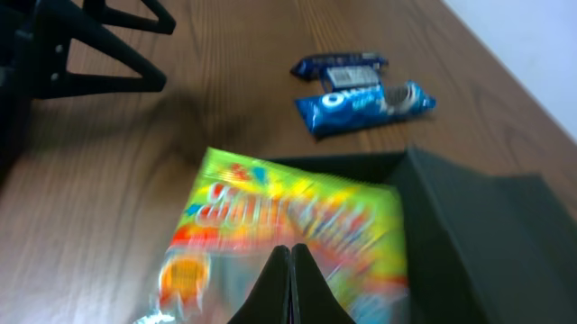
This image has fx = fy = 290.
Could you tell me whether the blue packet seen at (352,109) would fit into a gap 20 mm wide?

no

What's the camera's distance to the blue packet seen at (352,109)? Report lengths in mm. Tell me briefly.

The blue packet seen at (352,109) has a depth from the camera of 351 mm.

